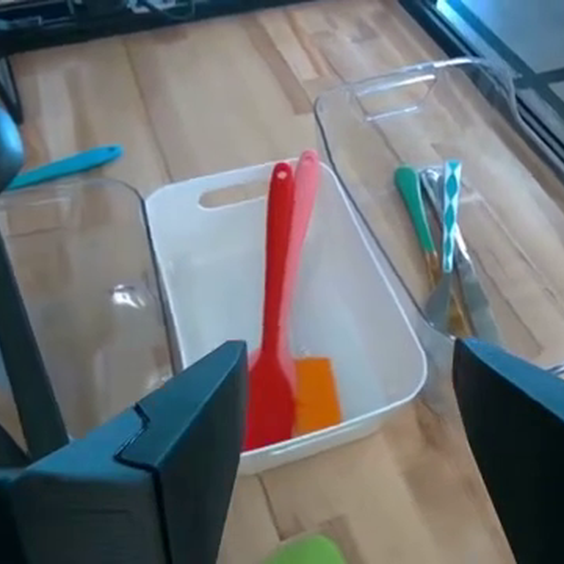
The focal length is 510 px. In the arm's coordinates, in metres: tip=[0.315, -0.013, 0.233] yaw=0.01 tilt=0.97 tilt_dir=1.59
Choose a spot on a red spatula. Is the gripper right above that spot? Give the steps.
Red spatula: pixel (278, 378)
Spot straight below the gripper: (333, 537)
Gap right in the picture ≈ -0.036 m
Gap up in the picture ≈ 0.093 m
Picture right, in the arm's axes = (cos(yaw), sin(yaw)) = (cos(0.01), sin(0.01)) = (1.000, 0.010)
Picture up, in the arm's axes = (-sin(yaw), cos(yaw)) = (-0.010, 1.000)
Move = gap right × picture right + gap up × picture up = -0.036 × (1.000, 0.010) + 0.093 × (-0.010, 1.000) = (-0.037, 0.093) m
Target = tip + move = (0.315, -0.013) + (-0.037, 0.093) = (0.278, 0.080) m
Distance to move = √((-0.037)² + 0.093²) = 0.100 m
Lined up (within 0.02 m)? 0.100 ≥ 0.02, so no
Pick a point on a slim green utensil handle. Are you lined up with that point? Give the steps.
Slim green utensil handle: pixel (406, 179)
Spot straight below the gripper: (333, 537)
Gap right in the picture ≈ 0.074 m
Gap up in the picture ≈ 0.302 m
Picture right, in the arm's axes = (cos(yaw), sin(yaw)) = (cos(0.01), sin(0.01)) = (1.000, 0.010)
Picture up, in the arm's axes = (-sin(yaw), cos(yaw)) = (-0.010, 1.000)
Move = gap right × picture right + gap up × picture up = 0.074 × (1.000, 0.010) + 0.302 × (-0.010, 1.000) = (0.071, 0.303) m
Target = tip + move = (0.315, -0.013) + (0.071, 0.303) = (0.386, 0.290) m
Distance to move = √(0.071² + 0.303²) = 0.311 m
Lined up (within 0.02 m)? 0.311 ≥ 0.02, so no
